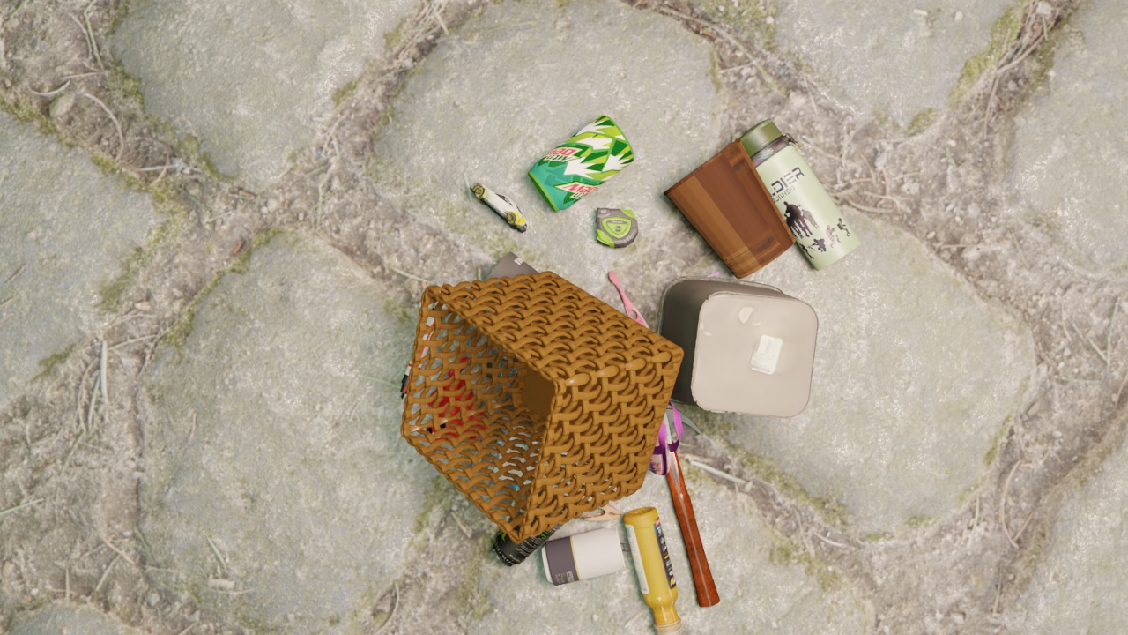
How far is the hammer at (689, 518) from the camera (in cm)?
120.7
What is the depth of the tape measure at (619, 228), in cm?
122.1
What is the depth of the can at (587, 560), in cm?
118.8
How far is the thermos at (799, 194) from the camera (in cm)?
119.6
